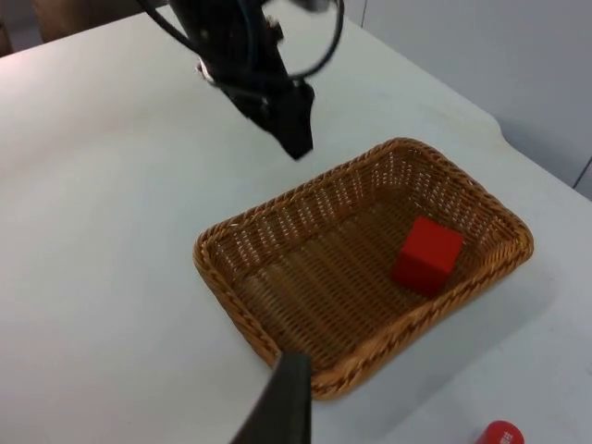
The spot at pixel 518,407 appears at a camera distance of 505 mm.
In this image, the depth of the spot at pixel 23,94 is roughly 726 mm.
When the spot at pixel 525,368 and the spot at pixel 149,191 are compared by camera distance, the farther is the spot at pixel 149,191.
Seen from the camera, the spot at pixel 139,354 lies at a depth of 507 mm.
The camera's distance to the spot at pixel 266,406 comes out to 90 mm.
